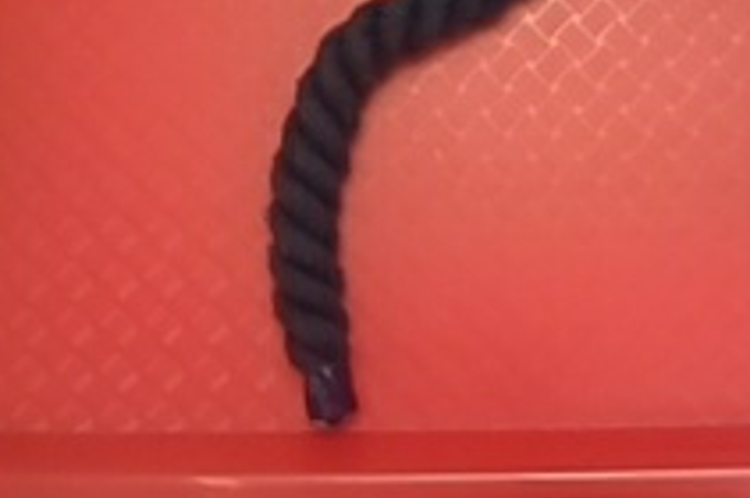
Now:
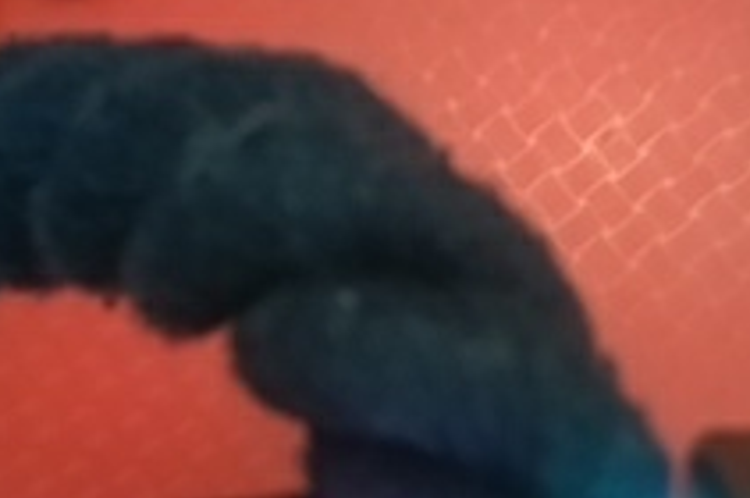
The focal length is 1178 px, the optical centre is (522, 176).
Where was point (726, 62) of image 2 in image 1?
out of view
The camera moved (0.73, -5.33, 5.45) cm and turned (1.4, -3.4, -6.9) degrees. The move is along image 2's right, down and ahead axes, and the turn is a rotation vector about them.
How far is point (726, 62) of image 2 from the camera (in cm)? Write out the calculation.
In image 1: out of view, so can't triangulate
Estimated depth ≈ 24.5 cm
